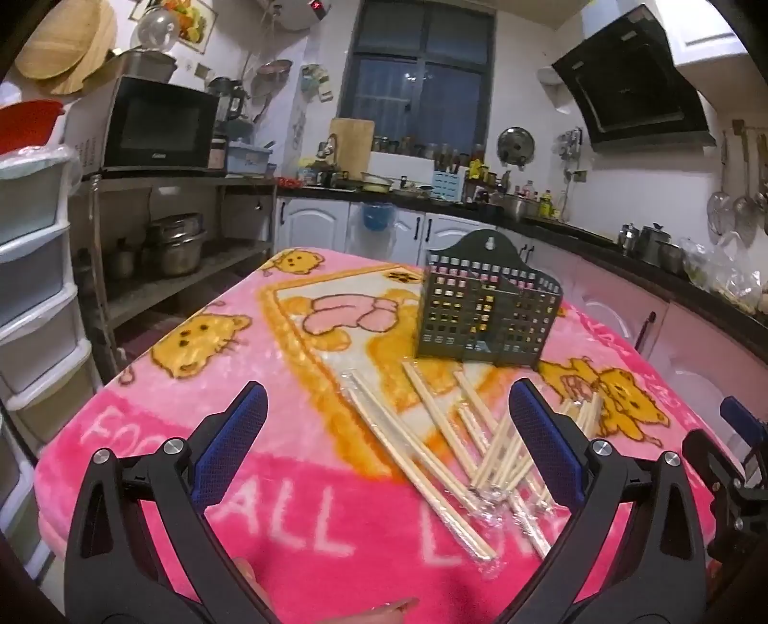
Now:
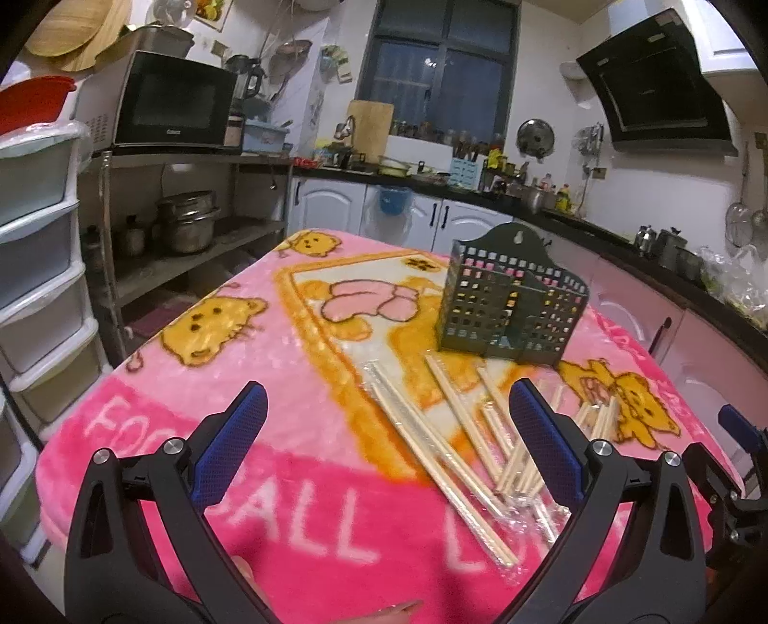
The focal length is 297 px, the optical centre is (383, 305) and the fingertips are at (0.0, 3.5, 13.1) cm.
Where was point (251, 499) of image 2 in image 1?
[234, 497]
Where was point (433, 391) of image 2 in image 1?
[409, 395]
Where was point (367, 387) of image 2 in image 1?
[344, 393]
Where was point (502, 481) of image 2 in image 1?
[477, 477]
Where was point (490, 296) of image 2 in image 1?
[464, 302]
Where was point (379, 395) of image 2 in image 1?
[356, 400]
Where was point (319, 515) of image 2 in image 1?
[298, 511]
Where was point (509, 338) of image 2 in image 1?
[486, 342]
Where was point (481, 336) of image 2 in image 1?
[457, 341]
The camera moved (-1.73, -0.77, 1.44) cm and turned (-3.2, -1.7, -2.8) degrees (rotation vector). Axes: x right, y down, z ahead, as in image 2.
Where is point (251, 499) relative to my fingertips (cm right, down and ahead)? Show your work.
In image 1: (234, 497)
Lens distortion: noticeable, but triangulation still works here
Corrected for the turn = (234, 497) rotated by (3.2, 1.7, 2.8) degrees = (241, 465)
Disparity in y = 465 - 499 = -34 px
Pixels from centre = 465 - 305 = 160 px
Depth = (focal length · move down - pixels from centre · move ahead) / disparity = (297 · (-0.77) - 160 · 1.44) / (-34) = (-228.69 - 230.4) / (-34) = -459.09 / (-34) = 13.5 cm
Right of the camera ≈ -7.9 cm
Down from the camera ≈ 11.5 cm
Offset = (right, down, depth) - fingertips = (-7.9, 11.5, 13.5) - (0.0, 3.5, 13.1) = (-7.9, 8.0, 0.4) cm
Would closing now pinch that exact spot? no
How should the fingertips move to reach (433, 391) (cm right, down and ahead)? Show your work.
In image 1: (409, 395)
Lens distortion: small
Corrected for the turn = (409, 395) rotated by (3.2, 1.7, 2.8) degrees = (413, 379)
Disparity in x = 413 - 433 = -20 px
Pixels from centre = 413 - 383 = 30 px
Depth = (focal length · move right - pixels from centre · move ahead) / disparity = (297 · (-1.73) - 30 · 1.44) / (-20) = (-513.81 - 43.2) / (-20) = -557.01 / (-20) = 27.9 cm
Right of the camera ≈ 4.8 cm
Down from the camera ≈ 8.4 cm
Offset = (right, down, depth) - fingertips = (4.8, 8.4, 27.9) - (0.0, 3.5, 13.1) = (4.8, 4.9, 14.8) cm
Would closing now pinch that exact spot? no
